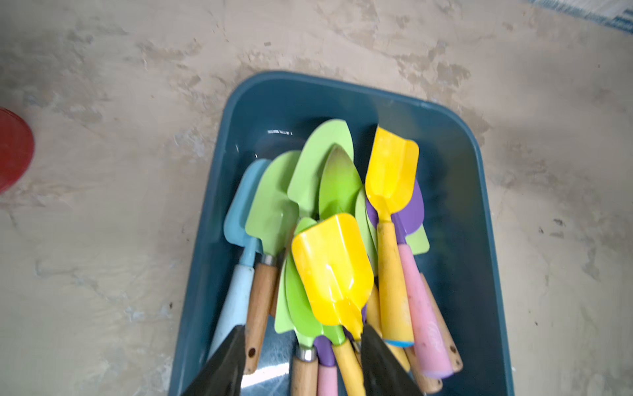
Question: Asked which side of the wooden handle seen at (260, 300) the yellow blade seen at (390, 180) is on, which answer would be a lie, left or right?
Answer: Left

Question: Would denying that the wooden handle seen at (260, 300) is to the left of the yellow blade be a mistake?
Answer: Yes

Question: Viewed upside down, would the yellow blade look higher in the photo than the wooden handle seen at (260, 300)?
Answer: No

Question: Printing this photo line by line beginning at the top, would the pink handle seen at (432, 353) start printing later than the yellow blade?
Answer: Yes

